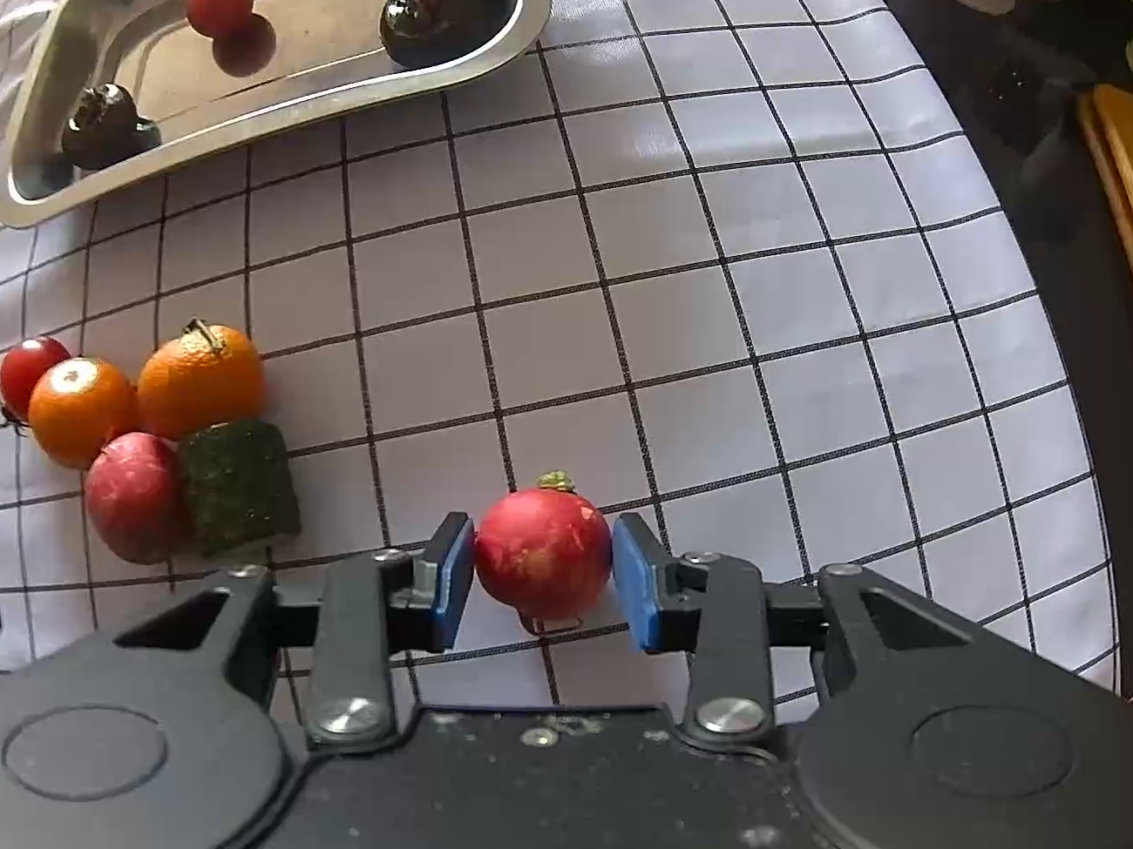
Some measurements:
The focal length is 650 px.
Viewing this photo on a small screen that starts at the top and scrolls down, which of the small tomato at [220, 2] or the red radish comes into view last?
The red radish.
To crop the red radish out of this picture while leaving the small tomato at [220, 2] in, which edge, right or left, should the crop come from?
Right.
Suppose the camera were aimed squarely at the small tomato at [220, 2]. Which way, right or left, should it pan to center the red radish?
Right.
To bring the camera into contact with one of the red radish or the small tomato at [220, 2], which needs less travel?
The red radish.
